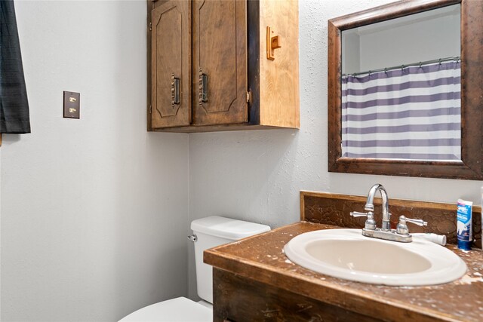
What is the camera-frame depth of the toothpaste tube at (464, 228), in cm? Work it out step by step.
Edges: (464, 200), (464, 250)
Physical size parallel to the image plane ~ 15.4 cm
Apparent size = 250 - 200 = 50 px
Focal length ~ 340 px
Distance from the camera = focal length * physical size / apparent size = 340 * 15.4 / 50 = 104.7 cm
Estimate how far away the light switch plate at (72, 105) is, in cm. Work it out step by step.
Edges: (71, 91), (71, 118)
Physical size parallel to the image plane ~ 11.9 cm
Apparent size = 118 - 91 = 27 px
Distance from the camera = focal length * physical size / apparent size = 340 * 11.9 / 27 = 149.9 cm
